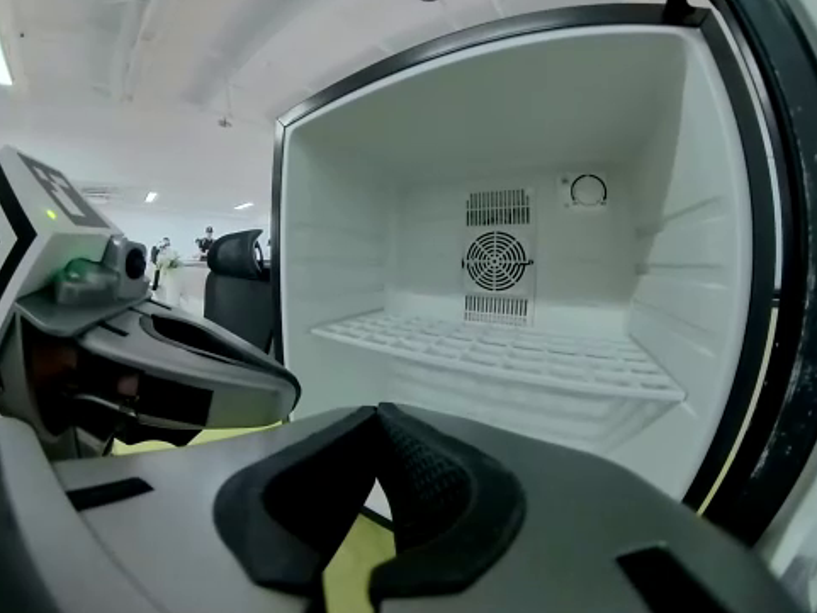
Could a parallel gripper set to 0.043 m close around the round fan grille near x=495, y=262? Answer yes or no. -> No
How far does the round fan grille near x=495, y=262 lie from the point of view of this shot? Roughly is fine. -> 33 cm
